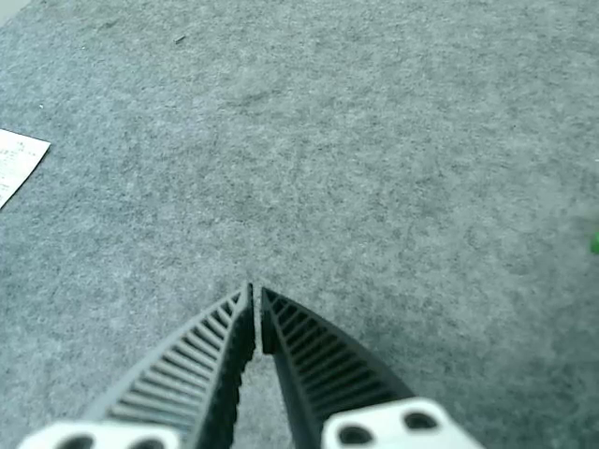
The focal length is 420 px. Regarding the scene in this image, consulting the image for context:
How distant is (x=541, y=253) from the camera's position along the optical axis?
182 millimetres

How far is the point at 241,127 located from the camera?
25.4 cm

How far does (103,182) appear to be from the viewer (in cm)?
25.5

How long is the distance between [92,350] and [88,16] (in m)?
0.289

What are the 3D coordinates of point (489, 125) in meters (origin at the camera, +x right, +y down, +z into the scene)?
(0.100, -0.052, 0.222)

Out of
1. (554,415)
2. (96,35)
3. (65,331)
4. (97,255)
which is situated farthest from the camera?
(96,35)

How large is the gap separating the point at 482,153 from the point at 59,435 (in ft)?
0.678

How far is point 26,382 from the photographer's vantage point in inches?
7.69

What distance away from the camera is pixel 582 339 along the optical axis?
162 mm

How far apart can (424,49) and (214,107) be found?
135 mm

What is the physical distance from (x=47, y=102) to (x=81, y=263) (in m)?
0.146

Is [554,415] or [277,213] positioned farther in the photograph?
[277,213]

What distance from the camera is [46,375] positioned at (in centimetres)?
19.5

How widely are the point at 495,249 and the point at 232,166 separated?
14.2 centimetres

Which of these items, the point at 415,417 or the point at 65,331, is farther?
the point at 65,331

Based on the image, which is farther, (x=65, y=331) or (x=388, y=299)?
(x=65, y=331)

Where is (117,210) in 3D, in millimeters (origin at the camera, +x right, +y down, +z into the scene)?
(-103, -8, 242)

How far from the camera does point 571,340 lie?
0.162m

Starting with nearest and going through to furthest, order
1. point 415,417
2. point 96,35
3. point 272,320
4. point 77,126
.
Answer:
point 415,417 < point 272,320 < point 77,126 < point 96,35

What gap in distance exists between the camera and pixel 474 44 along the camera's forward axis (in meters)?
0.253

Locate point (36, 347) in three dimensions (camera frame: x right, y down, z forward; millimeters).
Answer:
(-126, 59, 204)

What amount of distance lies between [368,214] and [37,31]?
0.334m

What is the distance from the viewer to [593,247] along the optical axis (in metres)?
0.179
